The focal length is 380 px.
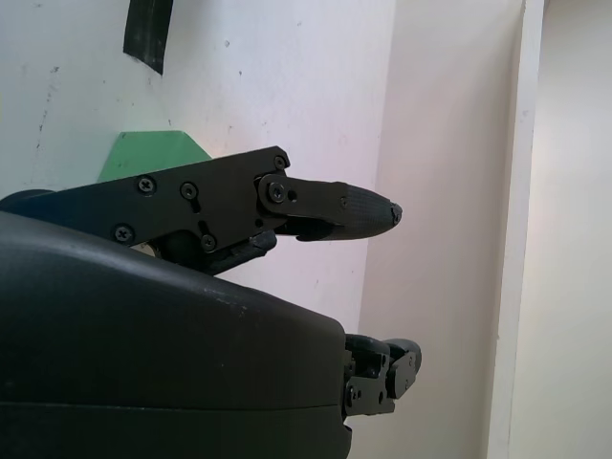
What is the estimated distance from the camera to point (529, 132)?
0.638 m

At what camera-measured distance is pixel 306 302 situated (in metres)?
0.492

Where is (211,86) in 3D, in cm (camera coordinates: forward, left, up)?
(27.4, 7.5, 10.5)

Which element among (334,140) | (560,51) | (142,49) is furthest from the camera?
(560,51)

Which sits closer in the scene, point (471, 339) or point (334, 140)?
point (334, 140)

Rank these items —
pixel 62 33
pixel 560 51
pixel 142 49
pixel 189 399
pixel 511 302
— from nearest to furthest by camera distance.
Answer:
pixel 189 399, pixel 62 33, pixel 142 49, pixel 511 302, pixel 560 51

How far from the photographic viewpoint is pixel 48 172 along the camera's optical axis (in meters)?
0.172

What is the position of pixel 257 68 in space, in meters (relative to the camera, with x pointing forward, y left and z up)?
(0.327, 0.049, 0.141)

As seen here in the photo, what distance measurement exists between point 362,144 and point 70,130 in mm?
527

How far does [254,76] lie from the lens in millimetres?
324

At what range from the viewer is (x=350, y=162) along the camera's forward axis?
60.1 cm

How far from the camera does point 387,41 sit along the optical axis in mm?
744

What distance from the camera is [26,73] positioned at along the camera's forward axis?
160 mm

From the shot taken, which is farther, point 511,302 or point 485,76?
point 485,76

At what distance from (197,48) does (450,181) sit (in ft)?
1.932

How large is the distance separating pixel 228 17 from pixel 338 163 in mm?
289

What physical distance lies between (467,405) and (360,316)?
0.250m

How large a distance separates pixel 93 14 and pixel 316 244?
0.358m

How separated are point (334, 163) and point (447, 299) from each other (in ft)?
1.205

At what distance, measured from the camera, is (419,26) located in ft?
2.513

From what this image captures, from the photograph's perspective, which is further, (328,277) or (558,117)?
(558,117)

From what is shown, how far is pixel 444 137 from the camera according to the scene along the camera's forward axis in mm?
742

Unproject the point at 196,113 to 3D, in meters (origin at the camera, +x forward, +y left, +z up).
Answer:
(0.261, 0.082, 0.082)
